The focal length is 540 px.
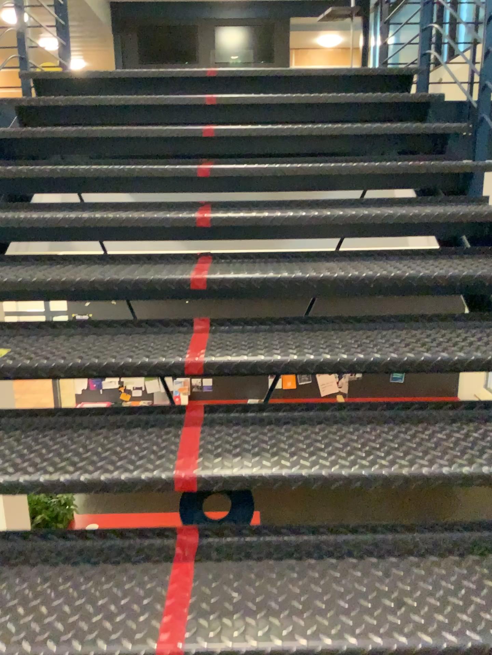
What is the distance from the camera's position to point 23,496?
3.93 feet

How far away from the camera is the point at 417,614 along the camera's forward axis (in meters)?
1.00

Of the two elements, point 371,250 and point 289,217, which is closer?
point 371,250

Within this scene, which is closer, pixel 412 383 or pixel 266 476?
pixel 266 476

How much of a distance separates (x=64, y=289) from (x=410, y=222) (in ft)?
4.23

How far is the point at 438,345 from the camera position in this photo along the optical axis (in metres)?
1.56

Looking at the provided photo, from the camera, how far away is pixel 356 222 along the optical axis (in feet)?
6.88

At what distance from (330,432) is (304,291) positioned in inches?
21.2

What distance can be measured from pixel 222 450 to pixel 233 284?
1.95ft

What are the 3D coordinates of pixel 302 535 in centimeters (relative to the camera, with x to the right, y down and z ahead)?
(13, 48, 123)

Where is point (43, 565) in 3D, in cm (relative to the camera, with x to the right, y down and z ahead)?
(-43, 52, 115)

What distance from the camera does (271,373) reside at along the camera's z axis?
4.76 ft

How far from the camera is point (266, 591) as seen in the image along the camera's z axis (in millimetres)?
1061

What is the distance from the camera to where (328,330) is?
1.65 meters

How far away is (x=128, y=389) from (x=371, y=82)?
85.9 inches

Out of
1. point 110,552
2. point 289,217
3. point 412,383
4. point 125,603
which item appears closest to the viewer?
point 125,603

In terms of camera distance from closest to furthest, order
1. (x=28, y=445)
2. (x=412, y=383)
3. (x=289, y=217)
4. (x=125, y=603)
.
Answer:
(x=125, y=603) < (x=28, y=445) < (x=412, y=383) < (x=289, y=217)

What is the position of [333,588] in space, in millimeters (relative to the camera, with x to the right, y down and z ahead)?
(173, 527, 1066)

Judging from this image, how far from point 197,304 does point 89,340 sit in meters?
0.36

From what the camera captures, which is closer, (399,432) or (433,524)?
(433,524)

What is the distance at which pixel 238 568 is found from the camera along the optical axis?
3.70 ft

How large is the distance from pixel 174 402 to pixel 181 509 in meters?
0.28

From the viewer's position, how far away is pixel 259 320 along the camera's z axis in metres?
1.73
